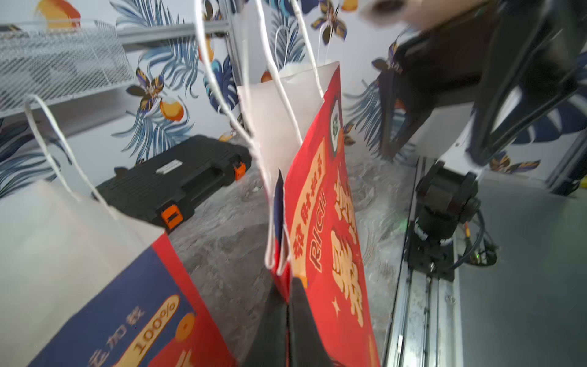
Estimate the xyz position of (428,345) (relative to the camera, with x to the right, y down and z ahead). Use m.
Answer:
(0.200, 0.231, 0.294)

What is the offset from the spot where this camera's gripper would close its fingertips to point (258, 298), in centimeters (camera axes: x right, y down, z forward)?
(-5.5, 15.6, 26.9)

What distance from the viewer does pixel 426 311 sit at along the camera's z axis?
32.7 cm

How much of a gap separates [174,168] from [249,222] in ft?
0.935

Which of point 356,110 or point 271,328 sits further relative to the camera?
point 356,110

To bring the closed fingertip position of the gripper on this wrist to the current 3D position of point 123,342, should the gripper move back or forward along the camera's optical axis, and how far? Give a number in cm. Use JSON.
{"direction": "forward", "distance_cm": 4.3}

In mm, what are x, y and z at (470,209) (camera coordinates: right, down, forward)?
(291, 54, 328)

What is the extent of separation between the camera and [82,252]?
0.860 feet

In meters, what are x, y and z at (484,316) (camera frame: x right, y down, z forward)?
(0.298, 0.204, 0.313)

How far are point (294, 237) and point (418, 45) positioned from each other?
18.7cm

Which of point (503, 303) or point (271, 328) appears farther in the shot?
point (503, 303)

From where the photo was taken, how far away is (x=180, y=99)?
72.2 cm

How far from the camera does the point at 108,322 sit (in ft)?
0.423

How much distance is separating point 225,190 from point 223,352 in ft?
1.334

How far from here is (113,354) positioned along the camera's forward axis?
13.4 cm

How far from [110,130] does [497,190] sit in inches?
40.73

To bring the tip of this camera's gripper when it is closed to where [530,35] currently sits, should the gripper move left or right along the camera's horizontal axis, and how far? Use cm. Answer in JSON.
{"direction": "right", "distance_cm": 13.8}

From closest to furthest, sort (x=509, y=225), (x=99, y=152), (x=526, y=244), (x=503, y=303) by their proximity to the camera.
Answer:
(x=503, y=303) < (x=526, y=244) < (x=509, y=225) < (x=99, y=152)

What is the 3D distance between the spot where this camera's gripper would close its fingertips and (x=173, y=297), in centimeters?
13.1

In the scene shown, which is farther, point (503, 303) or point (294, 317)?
point (503, 303)

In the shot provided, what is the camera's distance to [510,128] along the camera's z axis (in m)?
0.137

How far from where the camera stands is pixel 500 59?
12.4 cm

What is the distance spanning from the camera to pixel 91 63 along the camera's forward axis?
1.376 ft

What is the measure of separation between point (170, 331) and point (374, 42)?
0.710 metres

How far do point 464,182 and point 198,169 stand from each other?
0.596 meters

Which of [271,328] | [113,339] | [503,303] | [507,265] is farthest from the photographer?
[507,265]

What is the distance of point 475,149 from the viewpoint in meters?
0.132
